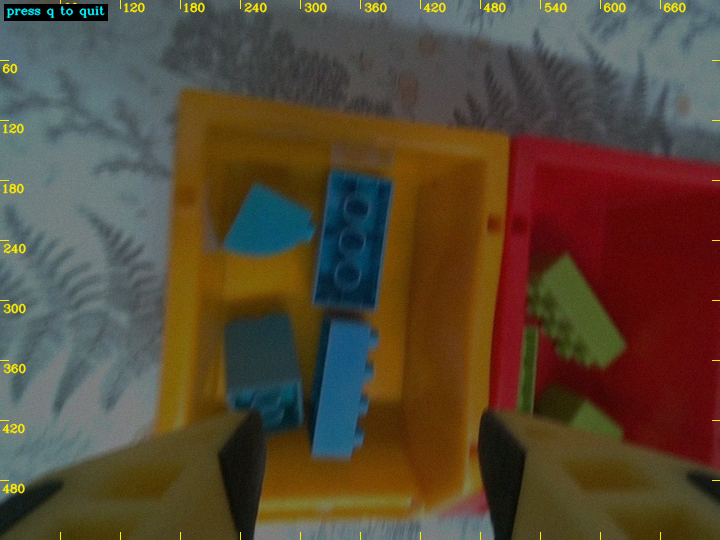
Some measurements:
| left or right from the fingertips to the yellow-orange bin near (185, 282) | left |
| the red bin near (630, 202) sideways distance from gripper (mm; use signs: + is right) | +145 |
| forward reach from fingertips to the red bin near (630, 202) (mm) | 163 |
